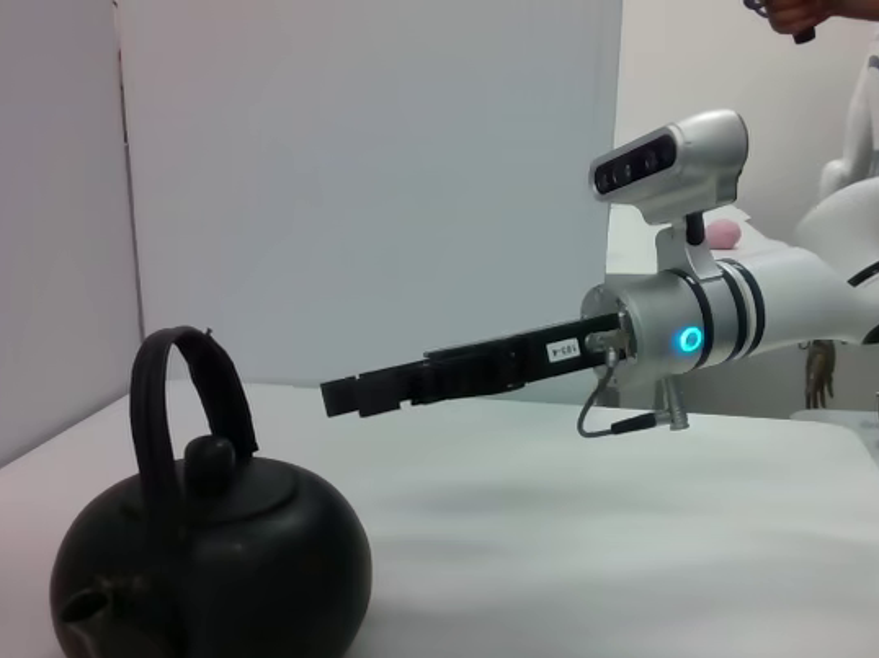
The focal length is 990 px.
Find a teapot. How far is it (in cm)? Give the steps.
Position in the image: (213, 575)
Opposite edges: (102, 494), (368, 600)
Span in the image = √((368 - 102)² + (600 - 494)²) = 286 px
Real span ≈ 12.0 cm
Depth = focal length × real span / span in the image = 990 × 12.0 / 286 = 41.5 cm
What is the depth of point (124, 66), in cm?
79.3
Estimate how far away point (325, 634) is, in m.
0.410
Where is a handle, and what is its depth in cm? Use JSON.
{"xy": [213, 371], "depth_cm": 44.9}
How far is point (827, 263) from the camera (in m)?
0.532
